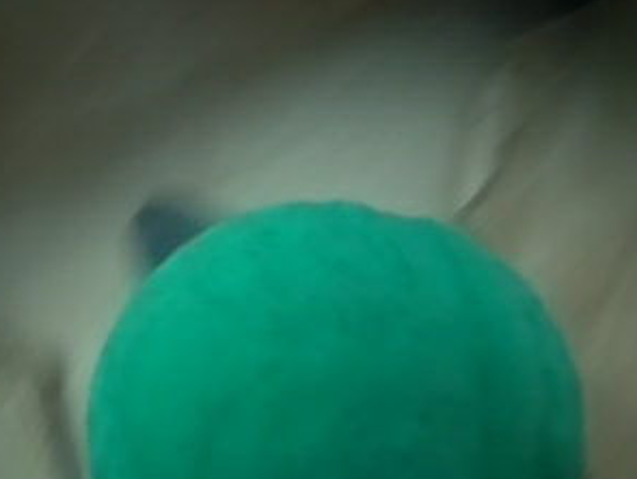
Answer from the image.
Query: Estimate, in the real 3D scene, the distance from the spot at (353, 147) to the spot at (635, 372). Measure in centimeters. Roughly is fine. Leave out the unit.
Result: 7
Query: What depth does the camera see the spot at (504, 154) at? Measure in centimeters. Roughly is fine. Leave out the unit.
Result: 14
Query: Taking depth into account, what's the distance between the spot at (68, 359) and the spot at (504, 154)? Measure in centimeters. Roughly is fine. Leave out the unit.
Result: 9
